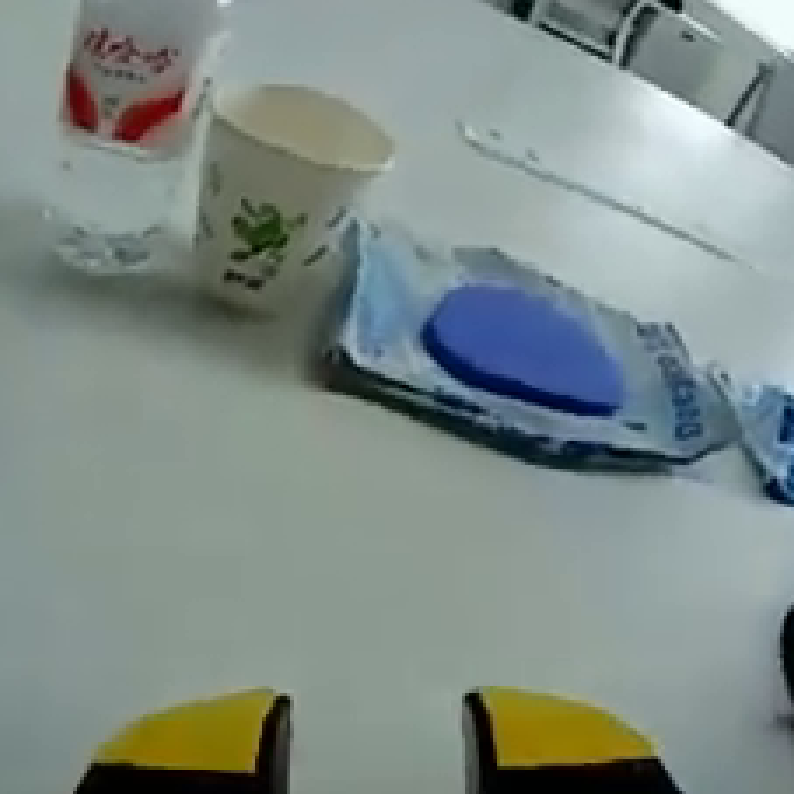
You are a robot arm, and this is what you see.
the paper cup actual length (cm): 9.5
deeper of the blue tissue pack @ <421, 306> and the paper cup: blue tissue pack
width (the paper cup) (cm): 6.0
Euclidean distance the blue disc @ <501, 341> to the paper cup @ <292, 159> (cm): 14.2
